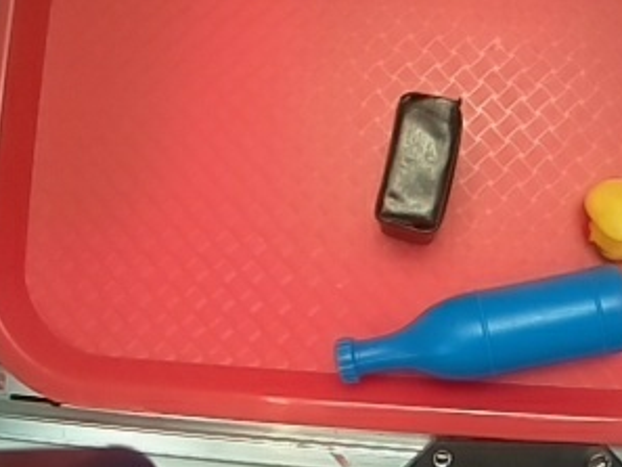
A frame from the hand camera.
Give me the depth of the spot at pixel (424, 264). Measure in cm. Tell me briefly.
Around 28.1 cm.
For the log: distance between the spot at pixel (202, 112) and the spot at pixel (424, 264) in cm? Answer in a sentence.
The distance is about 11.5 cm.
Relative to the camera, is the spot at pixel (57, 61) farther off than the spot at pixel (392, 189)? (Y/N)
Y
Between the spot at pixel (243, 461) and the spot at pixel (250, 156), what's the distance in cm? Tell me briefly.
Around 12.6 cm.
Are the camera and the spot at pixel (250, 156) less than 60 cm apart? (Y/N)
Y
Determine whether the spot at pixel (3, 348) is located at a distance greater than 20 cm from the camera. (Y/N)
Y
